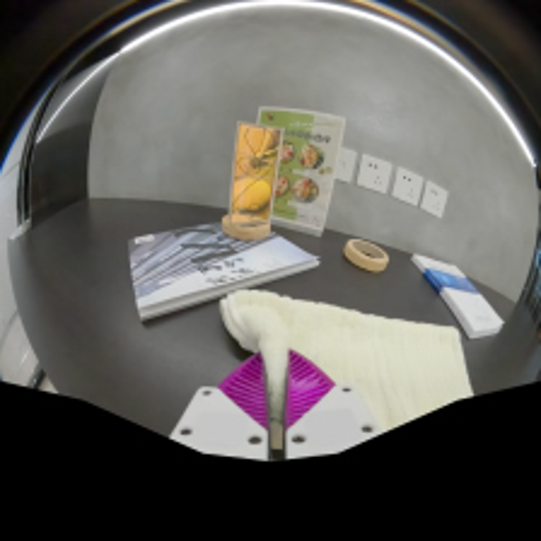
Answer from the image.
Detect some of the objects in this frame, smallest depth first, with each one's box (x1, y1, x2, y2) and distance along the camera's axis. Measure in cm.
1. magazine: [128, 222, 319, 321]; 31.6 cm
2. tan tape roll: [343, 239, 389, 273]; 39.0 cm
3. tan tape roll: [222, 215, 270, 242]; 40.4 cm
4. magazine: [258, 106, 345, 234]; 42.2 cm
5. white wall socket: [420, 181, 449, 217]; 43.6 cm
6. white wall socket: [391, 167, 423, 205]; 45.4 cm
7. white wall socket: [357, 155, 391, 193]; 46.4 cm
8. white wall socket: [336, 147, 357, 184]; 46.7 cm

